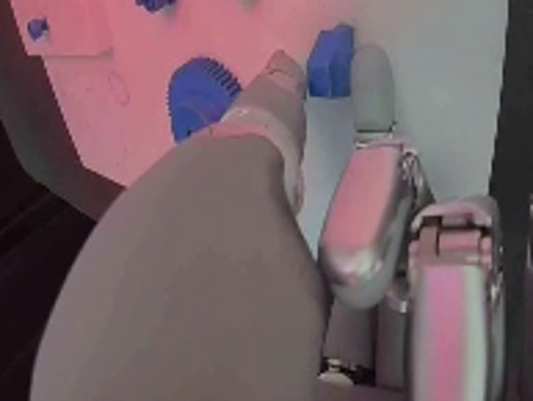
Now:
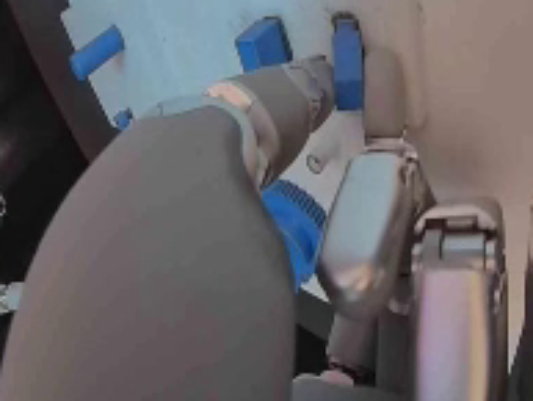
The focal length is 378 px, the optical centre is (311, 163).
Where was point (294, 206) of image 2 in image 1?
[206, 72]
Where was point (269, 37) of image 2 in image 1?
out of view
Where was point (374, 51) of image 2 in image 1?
out of view
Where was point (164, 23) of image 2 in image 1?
out of view
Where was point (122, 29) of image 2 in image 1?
out of view
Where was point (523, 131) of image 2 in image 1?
out of view
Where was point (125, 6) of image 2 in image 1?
out of view
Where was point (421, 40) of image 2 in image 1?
out of view
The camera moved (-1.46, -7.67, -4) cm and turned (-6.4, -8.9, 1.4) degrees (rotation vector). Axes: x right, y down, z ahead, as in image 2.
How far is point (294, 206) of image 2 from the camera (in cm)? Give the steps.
In image 1: (206, 72)
Lens distortion: too large to triangulate
Estimated depth ≈ 22.5 cm
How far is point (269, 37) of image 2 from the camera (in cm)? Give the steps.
In image 1: out of view, so can't triangulate
Estimated depth ≈ 15.1 cm
